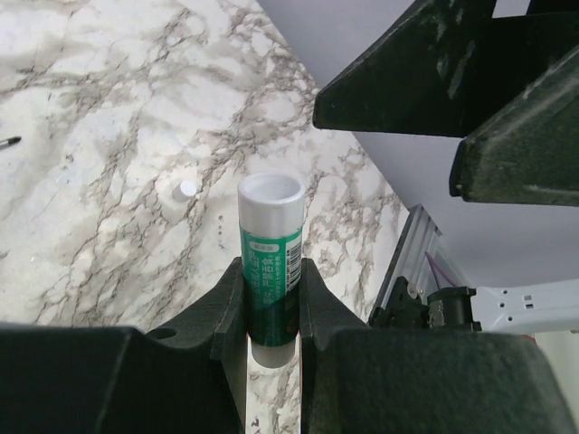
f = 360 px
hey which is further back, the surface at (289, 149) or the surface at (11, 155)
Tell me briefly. Looks like the surface at (289, 149).
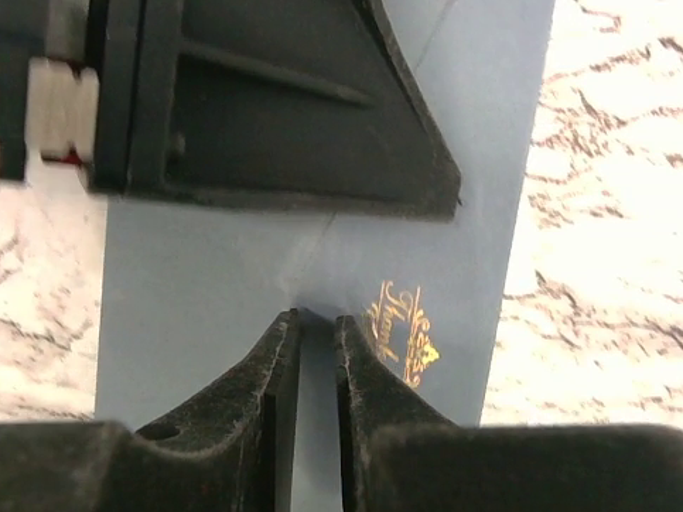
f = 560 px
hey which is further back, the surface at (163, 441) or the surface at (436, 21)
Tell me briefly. Looks like the surface at (436, 21).
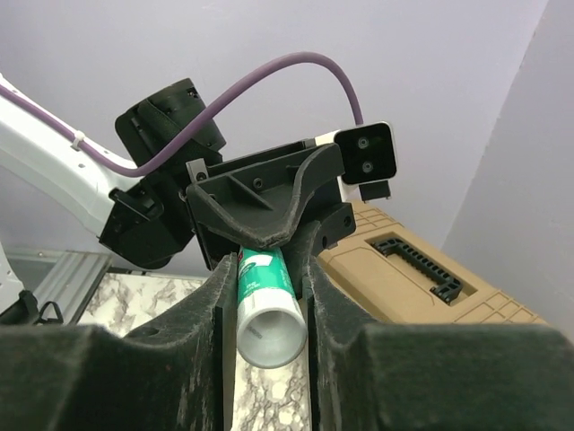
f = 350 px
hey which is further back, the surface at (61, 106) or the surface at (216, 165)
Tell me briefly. Looks like the surface at (61, 106).
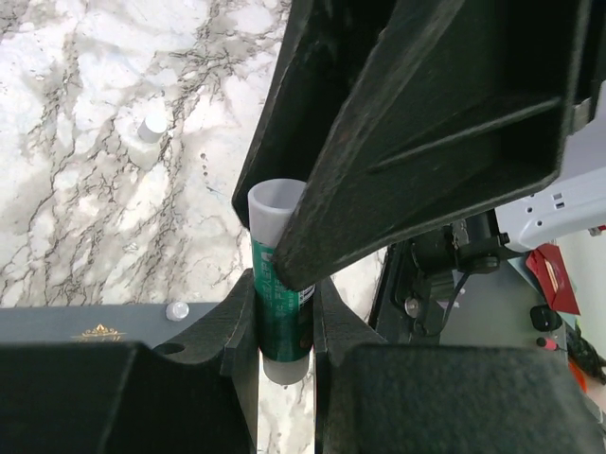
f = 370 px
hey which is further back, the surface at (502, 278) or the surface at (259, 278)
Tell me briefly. Looks like the surface at (502, 278).
